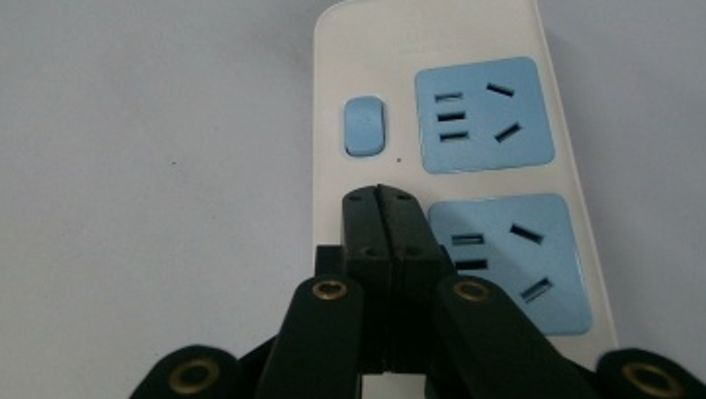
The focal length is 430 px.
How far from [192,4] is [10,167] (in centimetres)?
10.9

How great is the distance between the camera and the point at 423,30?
0.432ft

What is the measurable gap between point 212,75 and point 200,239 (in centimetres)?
7.1

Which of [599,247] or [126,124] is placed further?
[126,124]

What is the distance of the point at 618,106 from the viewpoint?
0.14m

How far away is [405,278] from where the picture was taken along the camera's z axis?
0.07 m

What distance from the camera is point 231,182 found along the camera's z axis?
15.7cm

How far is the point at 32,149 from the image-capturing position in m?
0.18

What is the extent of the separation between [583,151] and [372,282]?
102mm

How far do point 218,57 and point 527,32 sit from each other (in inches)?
4.78

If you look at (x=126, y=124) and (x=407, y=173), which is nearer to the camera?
(x=407, y=173)

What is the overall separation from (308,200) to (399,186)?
4.4 cm

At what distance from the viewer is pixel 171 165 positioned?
0.17 m

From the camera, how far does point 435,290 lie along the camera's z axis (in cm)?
7.3

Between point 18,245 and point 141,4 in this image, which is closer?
point 18,245

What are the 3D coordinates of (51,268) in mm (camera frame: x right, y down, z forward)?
(-117, 27, 159)

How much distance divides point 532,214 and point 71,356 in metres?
0.16

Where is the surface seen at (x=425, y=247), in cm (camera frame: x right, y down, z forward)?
(1.3, 0.9, 7.7)

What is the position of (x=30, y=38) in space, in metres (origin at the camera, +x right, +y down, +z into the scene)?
(-0.164, -0.082, 0.204)

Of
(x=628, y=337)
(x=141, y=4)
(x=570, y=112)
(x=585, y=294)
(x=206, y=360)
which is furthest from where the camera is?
(x=141, y=4)

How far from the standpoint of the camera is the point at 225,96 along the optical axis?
0.17 m

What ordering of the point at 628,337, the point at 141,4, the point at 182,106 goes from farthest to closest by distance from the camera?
the point at 141,4 → the point at 182,106 → the point at 628,337

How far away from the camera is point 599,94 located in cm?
14.6
